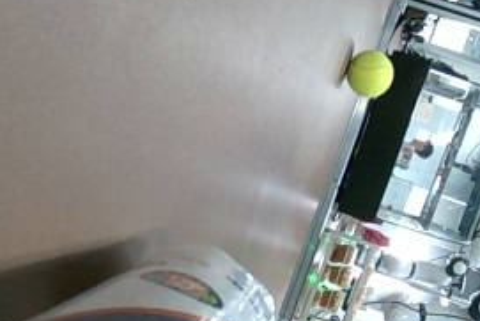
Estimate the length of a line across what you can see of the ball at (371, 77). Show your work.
Actual size ≈ 6.8 cm
Edges: (371, 50), (371, 98)
Size in the image = 98 - 50 = 48 px
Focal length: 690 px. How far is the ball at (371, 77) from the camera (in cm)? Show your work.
Depth = focal length · actual size / size in the image = 690 · 6.8 / 48 = 97.8 cm
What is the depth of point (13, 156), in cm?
17.9
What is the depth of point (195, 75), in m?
0.308
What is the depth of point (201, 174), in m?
0.379
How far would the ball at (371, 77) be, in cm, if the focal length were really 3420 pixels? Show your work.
Depth = focal length · actual size / size in the image = 3420 · 6.8 / 48 = 484.5 cm
